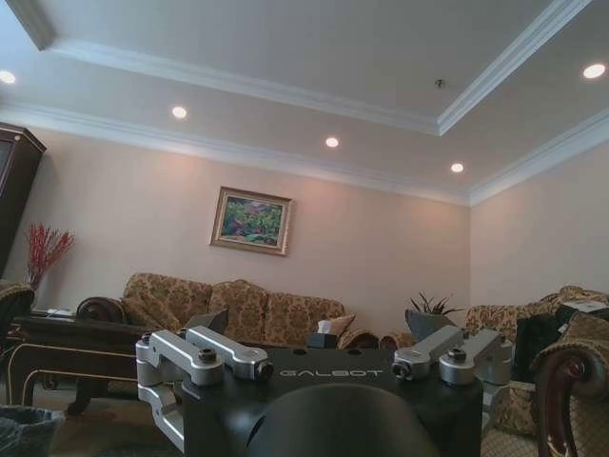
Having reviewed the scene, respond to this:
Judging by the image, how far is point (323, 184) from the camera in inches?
164.27

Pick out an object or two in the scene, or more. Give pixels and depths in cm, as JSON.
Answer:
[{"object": "bin", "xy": [23, 429], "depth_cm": 93.8}, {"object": "table", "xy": [48, 351], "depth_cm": 145.2}]

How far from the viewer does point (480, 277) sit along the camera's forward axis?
407.1 centimetres

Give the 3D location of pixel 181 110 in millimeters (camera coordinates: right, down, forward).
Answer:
(-1137, -1149, 3550)

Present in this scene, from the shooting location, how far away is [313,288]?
3.84 m

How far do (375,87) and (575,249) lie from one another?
6.835 ft

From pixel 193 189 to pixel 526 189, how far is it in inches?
131.63

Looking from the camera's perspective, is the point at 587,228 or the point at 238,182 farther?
the point at 238,182

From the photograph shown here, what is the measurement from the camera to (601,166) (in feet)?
9.40

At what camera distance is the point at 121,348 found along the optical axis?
150.2 centimetres

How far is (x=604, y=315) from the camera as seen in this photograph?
150.8 cm

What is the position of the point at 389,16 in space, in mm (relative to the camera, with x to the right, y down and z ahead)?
(583, -1393, 2398)

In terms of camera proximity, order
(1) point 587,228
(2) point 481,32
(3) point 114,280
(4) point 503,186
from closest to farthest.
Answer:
(2) point 481,32
(1) point 587,228
(3) point 114,280
(4) point 503,186

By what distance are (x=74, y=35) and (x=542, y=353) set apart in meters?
3.66

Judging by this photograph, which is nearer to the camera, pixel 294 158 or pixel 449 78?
pixel 449 78

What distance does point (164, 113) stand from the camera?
11.951ft

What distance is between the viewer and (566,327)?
5.067ft

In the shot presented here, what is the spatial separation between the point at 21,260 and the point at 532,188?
485.3cm
